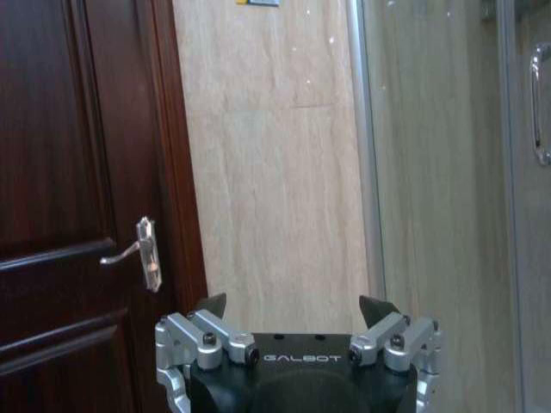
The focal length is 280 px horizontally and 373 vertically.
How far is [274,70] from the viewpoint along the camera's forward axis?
767mm

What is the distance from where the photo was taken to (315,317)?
0.826m

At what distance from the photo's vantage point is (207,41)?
69.7 cm

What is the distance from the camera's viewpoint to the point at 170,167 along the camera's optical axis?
656mm

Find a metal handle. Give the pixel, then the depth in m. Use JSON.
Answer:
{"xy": [143, 255], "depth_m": 0.728}

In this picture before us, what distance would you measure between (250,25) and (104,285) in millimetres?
627

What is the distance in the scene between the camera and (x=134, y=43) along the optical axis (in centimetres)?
71.4

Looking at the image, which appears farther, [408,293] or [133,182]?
[408,293]

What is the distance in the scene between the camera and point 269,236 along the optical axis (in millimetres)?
769

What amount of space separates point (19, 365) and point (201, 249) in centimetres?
45.6

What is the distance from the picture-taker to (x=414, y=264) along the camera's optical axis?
2.530 ft

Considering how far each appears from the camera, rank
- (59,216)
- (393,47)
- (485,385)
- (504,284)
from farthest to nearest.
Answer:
(393,47)
(59,216)
(485,385)
(504,284)

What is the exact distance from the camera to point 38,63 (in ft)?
2.127

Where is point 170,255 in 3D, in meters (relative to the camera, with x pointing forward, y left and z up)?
(0.721, 0.281, -0.090)

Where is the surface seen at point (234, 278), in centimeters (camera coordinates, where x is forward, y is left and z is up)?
(73.4, 11.7, -13.5)

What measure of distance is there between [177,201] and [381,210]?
0.583 metres

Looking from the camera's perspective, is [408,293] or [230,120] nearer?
[230,120]

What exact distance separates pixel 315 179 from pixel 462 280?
41.1 centimetres
